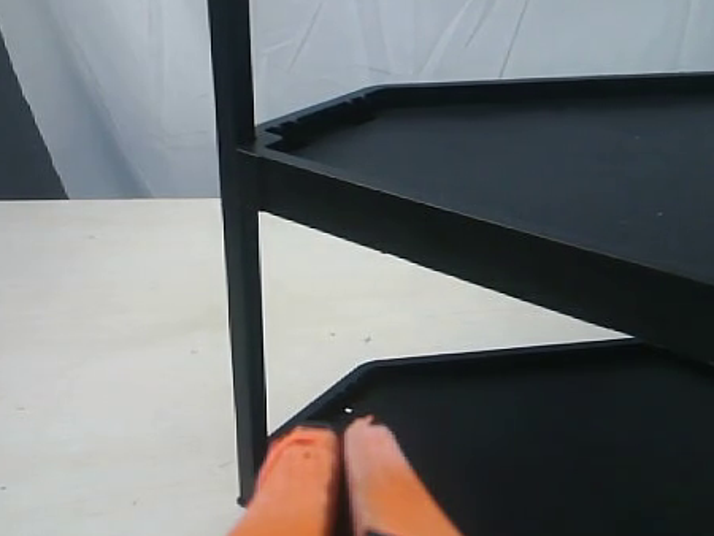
- What depth would a depth sensor at the camera report for point (468, 19)?
- 80.1 cm
- Which is closest to the camera between point (562, 216) and point (127, 173)?
- point (562, 216)
- How far does the camera sit from point (67, 107)?
- 79.8 cm
- Need to know the nearer one: point (708, 470) or point (307, 27).
- point (708, 470)
